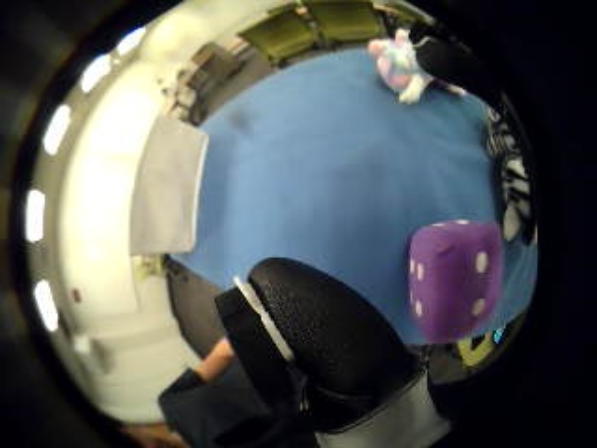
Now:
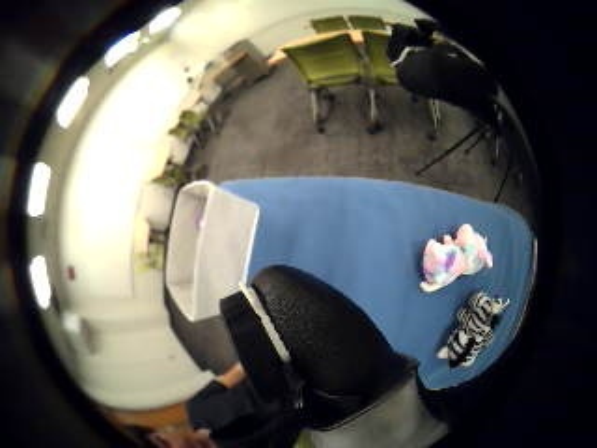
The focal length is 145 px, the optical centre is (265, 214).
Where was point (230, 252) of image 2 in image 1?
[174, 176]
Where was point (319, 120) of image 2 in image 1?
hidden
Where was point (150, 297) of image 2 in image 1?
[157, 309]
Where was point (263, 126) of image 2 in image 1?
hidden
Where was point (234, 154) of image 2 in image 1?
hidden
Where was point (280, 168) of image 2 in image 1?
hidden
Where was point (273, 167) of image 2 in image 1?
hidden
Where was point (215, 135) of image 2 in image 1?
hidden
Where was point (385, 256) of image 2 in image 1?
[342, 98]
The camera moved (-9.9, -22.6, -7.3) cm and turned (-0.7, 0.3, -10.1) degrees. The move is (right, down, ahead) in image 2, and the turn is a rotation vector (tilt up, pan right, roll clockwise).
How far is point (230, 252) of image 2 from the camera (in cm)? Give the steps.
Match in image 1: (174, 176)
Lens distortion: too large to triangulate
Depth ≈ 36.3 cm
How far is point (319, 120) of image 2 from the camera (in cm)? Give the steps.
Match in image 1: hidden, so can't triangulate
Depth ≈ 115.2 cm
